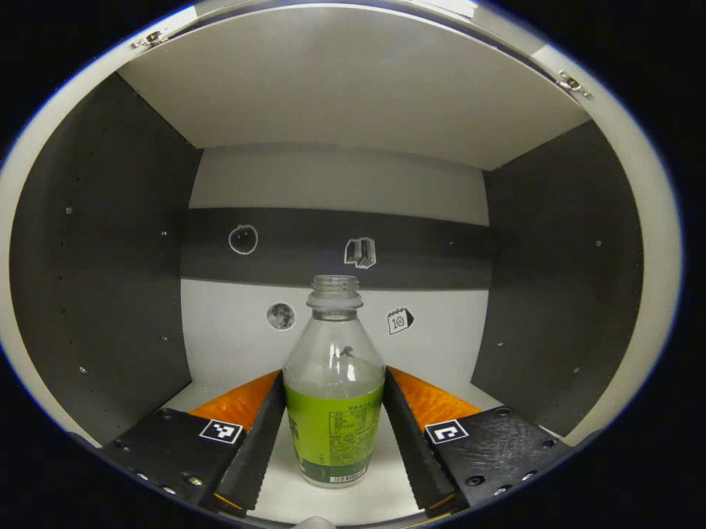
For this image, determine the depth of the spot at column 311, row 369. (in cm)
10.8 centimetres
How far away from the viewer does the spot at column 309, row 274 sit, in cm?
28.9 centimetres
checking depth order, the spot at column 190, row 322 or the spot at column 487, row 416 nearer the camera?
the spot at column 487, row 416
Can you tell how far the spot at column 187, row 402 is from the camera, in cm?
20.5 centimetres
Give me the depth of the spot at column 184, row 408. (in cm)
19.0 centimetres
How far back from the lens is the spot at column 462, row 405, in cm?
8.5 centimetres
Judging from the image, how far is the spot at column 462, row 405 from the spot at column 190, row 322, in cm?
33.2 centimetres
